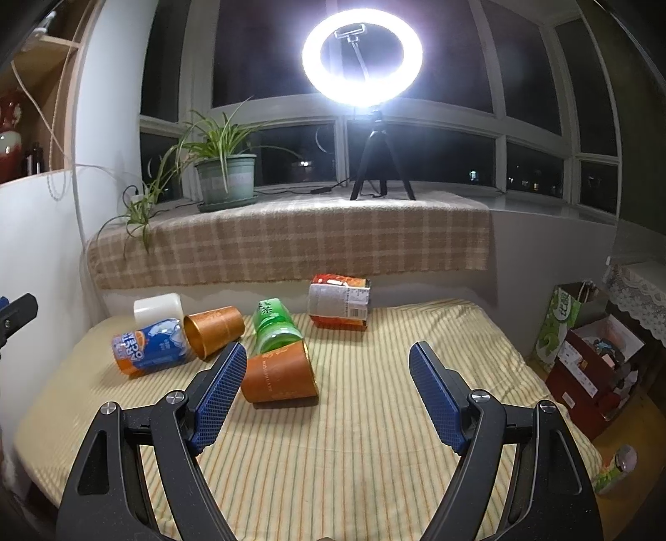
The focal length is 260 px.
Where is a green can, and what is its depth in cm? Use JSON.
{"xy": [276, 331], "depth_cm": 31.0}
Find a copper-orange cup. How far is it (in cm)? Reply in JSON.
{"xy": [278, 374], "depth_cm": 25.5}
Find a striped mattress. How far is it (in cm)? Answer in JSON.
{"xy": [359, 465], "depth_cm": 19.5}
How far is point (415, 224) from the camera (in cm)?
43.3
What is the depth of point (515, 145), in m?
1.017
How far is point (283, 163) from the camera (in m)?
1.117
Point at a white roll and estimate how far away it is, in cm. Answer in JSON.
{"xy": [151, 311], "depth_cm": 37.9}
